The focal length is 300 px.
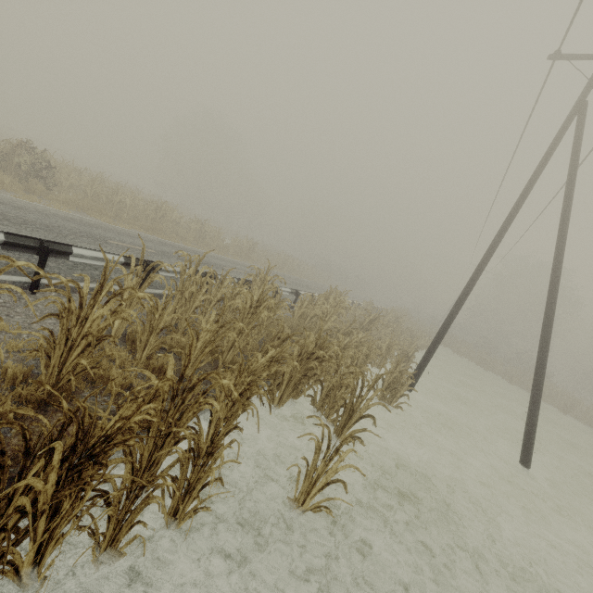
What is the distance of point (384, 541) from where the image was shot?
4.32 m

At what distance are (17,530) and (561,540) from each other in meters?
9.91

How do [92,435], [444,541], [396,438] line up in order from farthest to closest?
[396,438] → [444,541] → [92,435]

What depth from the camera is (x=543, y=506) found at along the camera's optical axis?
793 cm

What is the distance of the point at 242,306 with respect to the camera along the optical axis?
224 inches

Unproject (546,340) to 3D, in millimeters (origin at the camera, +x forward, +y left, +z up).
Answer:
(8930, -7520, -1326)

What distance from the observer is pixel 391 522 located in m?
4.75

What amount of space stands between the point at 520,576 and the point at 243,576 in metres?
5.03

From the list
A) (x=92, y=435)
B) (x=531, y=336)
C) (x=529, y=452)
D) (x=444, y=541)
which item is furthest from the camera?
(x=531, y=336)

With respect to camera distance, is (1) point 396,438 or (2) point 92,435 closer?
(2) point 92,435

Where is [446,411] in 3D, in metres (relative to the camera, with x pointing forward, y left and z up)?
(12.29, -6.20, -4.78)

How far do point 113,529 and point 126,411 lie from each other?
0.99 m

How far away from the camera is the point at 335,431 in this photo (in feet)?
19.0

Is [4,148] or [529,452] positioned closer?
[529,452]

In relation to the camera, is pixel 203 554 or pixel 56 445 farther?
pixel 203 554

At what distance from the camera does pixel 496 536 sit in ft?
18.7

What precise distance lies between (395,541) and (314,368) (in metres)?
2.87

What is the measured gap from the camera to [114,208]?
15898 mm

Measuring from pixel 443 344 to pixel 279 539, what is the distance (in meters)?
34.7

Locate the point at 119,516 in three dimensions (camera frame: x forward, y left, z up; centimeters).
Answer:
(238, 143, -177)
